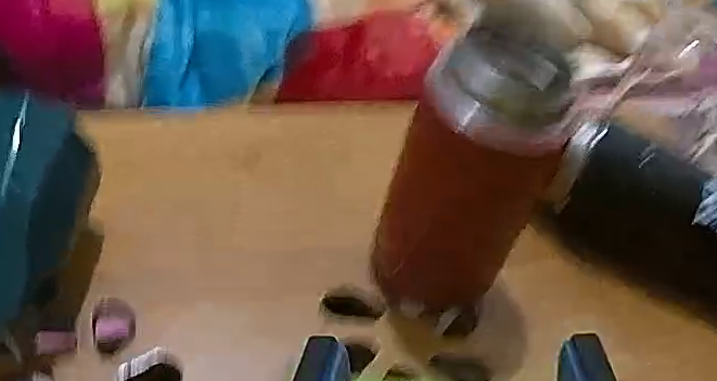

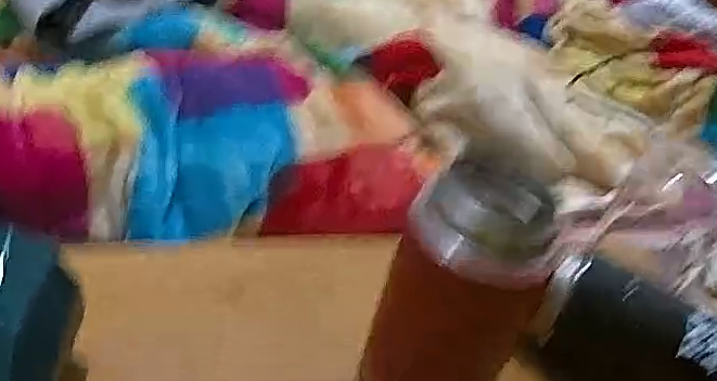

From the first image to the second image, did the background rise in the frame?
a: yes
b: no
b
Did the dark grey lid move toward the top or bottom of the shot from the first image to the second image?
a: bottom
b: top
a
